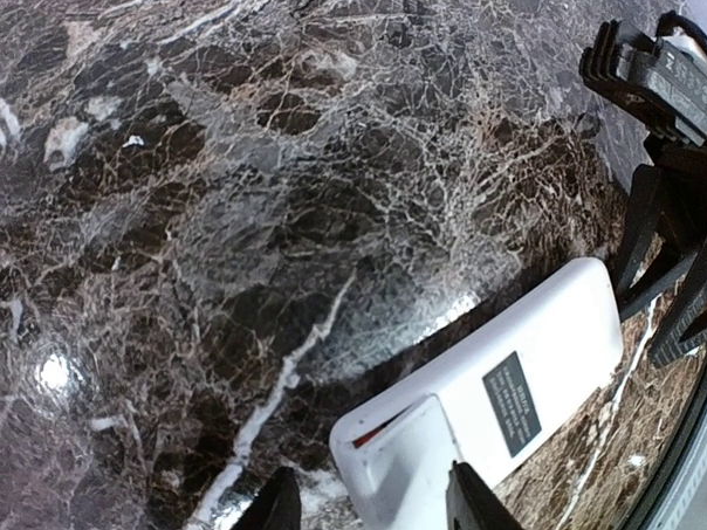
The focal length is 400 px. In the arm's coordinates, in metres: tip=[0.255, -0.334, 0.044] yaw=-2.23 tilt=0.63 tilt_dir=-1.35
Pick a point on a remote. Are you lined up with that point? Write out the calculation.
Remote: at (516, 386)
Spot straight below the gripper: (357, 467)
Offset right in the image ≈ 0.060 m
Offset up in the image ≈ 0.015 m
Image right, in the arm's axes = (cos(yaw), sin(yaw)) = (cos(-2.23), sin(-2.23)) = (-0.612, -0.790)
Image up, in the arm's axes = (-sin(yaw), cos(yaw)) = (0.790, -0.612)
Move = offset right · image right + offset up · image up = 0.060 · (-0.612, -0.790) + 0.015 · (0.790, -0.612) = (-0.025, -0.057) m
Target = tip + move = (0.255, -0.334) + (-0.025, -0.057) = (0.230, -0.391) m
Distance to move = √((-0.025)² + (-0.057)²) = 0.062 m
Lined up (within 0.02 m)? 0.062 ≥ 0.02, so no
